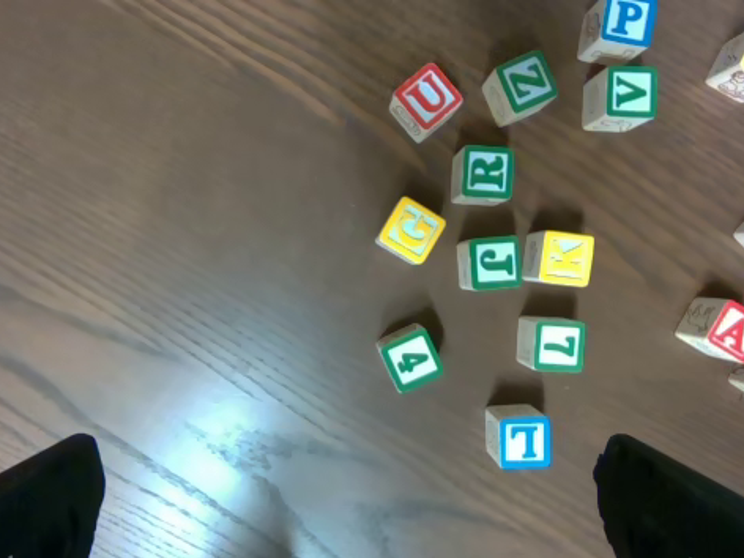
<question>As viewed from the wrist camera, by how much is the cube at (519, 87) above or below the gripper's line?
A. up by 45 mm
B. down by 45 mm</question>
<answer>A.</answer>
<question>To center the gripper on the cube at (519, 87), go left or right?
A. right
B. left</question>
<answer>A.</answer>
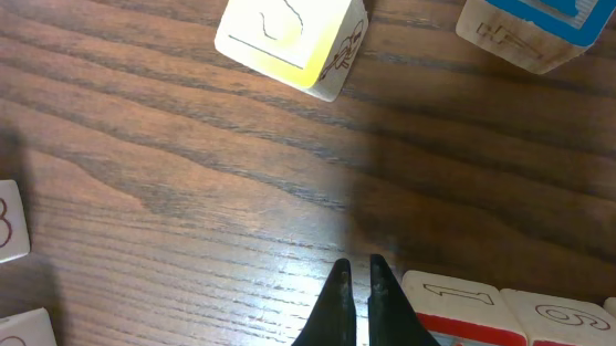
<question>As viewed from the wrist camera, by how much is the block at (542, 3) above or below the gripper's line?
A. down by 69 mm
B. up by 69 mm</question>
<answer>B.</answer>
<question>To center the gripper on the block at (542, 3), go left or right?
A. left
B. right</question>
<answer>B.</answer>
